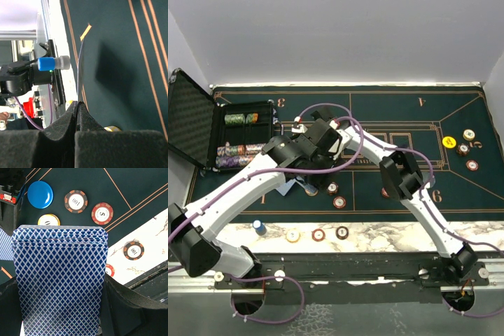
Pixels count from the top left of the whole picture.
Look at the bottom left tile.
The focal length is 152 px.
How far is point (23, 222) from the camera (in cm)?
31.6
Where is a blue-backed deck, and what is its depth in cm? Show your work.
Pixel: (59, 269)
Edge pixels: (16, 280), (104, 280)
Size in the image = 104 − 16 = 88 px
True size ≈ 6.2 cm
Distance = focal length × true size / size in the image = 152 × 6.2 / 88 = 10.7 cm
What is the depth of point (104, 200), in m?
0.287
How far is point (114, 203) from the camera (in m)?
0.287
